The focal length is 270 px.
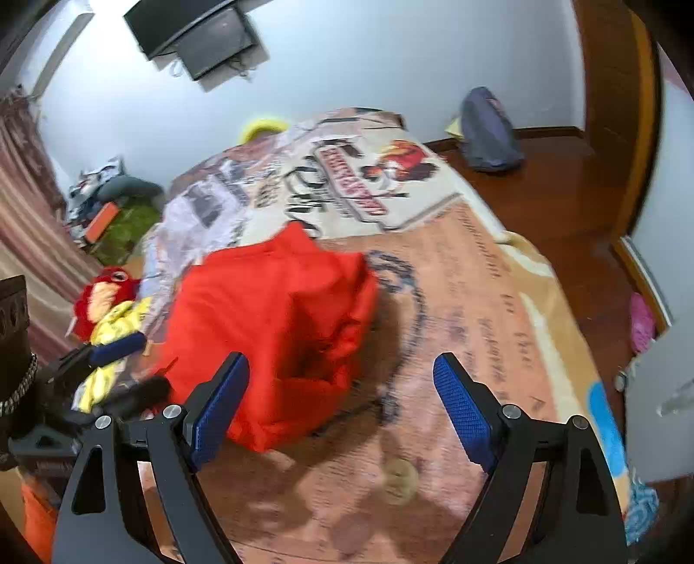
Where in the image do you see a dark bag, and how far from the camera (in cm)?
[485,129], 100.9 cm

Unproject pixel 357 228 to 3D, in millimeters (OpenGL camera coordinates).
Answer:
(28, 88, -394)

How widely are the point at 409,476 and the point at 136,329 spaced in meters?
0.676

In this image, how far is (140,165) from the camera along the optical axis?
4.297 ft

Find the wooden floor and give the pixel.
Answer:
(563, 207)

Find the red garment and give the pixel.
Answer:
(269,321)

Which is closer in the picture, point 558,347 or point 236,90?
point 558,347

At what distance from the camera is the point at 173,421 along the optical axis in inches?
2.47

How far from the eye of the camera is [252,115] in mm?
1200

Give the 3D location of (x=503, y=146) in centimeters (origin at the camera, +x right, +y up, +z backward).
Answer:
(81.1, 68.7, -99.2)

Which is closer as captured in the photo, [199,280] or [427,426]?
[427,426]

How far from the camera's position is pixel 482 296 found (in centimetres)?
24.0

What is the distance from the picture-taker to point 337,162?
52.7cm

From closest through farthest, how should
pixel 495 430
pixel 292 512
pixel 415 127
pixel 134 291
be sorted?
pixel 495 430 < pixel 292 512 < pixel 134 291 < pixel 415 127

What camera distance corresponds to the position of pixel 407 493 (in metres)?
0.160

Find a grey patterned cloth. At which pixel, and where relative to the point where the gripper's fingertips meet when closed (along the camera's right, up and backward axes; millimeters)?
(204, 217), offset (-356, 221, -497)

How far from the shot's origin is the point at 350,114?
2.135ft

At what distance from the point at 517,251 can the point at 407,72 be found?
1303 millimetres

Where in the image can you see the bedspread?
[478, 304]

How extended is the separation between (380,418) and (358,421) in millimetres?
21

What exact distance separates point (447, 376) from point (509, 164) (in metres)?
1.377

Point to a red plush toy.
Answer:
[103,299]

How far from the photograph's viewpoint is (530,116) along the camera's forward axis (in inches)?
42.36
